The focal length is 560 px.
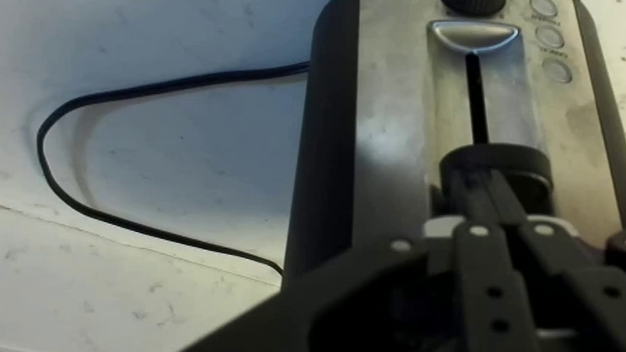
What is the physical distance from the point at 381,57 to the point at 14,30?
23.4 cm

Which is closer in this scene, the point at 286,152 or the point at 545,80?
the point at 545,80

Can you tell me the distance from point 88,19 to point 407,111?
8.36 inches

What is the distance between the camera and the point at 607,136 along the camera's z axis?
206mm

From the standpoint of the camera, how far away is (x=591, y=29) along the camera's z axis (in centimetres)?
25.1

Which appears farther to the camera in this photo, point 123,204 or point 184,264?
point 184,264

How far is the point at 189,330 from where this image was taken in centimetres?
53.4

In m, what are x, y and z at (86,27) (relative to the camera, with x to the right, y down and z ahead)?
(-0.127, -0.085, 0.336)

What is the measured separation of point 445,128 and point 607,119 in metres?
0.069

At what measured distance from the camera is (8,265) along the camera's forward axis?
49.5cm

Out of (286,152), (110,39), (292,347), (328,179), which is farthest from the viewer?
(286,152)

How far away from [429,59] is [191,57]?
0.171m

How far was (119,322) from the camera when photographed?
511 mm

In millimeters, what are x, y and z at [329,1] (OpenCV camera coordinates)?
(9, -87, 276)

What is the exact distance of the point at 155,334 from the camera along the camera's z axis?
20.44 inches

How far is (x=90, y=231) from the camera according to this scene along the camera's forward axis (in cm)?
53.4

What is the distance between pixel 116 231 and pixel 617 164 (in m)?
0.440

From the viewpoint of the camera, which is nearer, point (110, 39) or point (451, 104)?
point (451, 104)

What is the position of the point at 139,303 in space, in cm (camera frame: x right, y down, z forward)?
(-15.2, 11.3, 52.6)

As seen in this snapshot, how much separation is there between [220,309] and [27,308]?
158 millimetres

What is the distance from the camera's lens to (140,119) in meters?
0.399

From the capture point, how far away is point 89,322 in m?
0.501

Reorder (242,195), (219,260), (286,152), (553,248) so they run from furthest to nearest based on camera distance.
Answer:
(219,260) > (242,195) > (286,152) > (553,248)
